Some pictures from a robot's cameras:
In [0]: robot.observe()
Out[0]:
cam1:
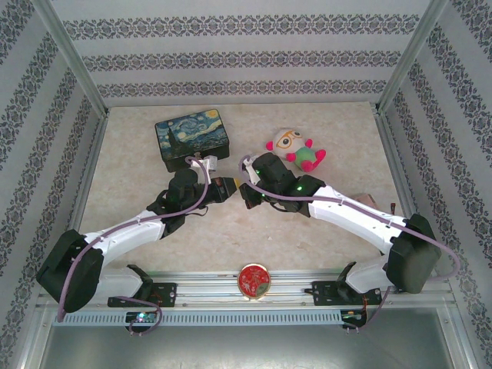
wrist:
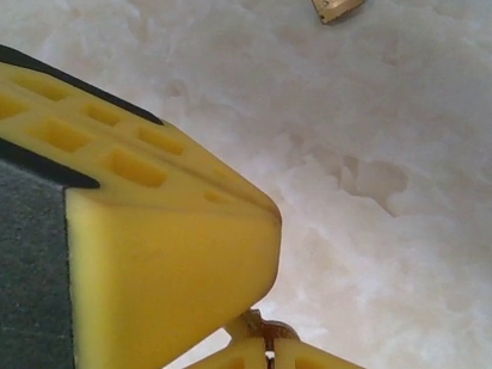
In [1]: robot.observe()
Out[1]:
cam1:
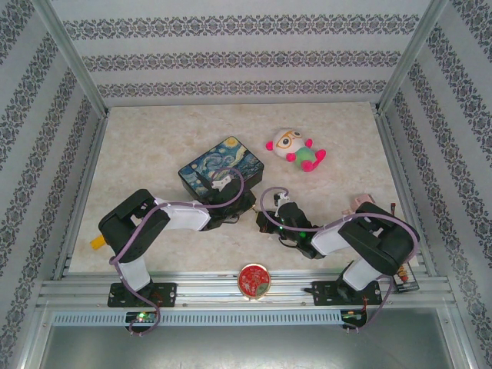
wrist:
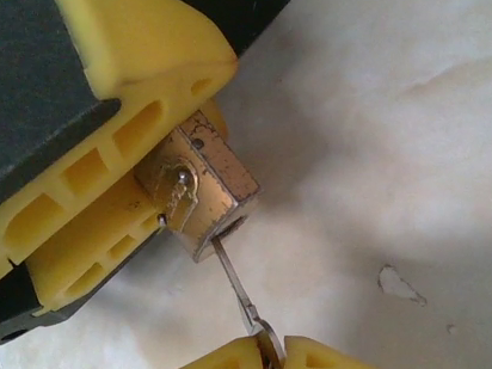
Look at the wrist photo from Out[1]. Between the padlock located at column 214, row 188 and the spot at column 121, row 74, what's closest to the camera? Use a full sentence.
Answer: Between the spot at column 121, row 74 and the padlock located at column 214, row 188, the nearer to the camera turns out to be the spot at column 121, row 74.
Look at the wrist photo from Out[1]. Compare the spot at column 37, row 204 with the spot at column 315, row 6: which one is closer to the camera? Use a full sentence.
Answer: When the spot at column 37, row 204 and the spot at column 315, row 6 are compared by distance to the camera, the closer is the spot at column 37, row 204.
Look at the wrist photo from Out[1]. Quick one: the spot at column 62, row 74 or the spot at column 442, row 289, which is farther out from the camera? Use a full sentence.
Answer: Of the spot at column 442, row 289 and the spot at column 62, row 74, the one sitting further away is the spot at column 442, row 289.
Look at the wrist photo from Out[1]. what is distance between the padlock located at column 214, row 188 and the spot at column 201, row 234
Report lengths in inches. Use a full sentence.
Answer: The straight-line distance between the padlock located at column 214, row 188 and the spot at column 201, row 234 is 0.5 inches.
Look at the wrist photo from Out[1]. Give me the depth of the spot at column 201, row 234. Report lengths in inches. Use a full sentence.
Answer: From the look of it, the spot at column 201, row 234 is 3.9 inches from the camera.
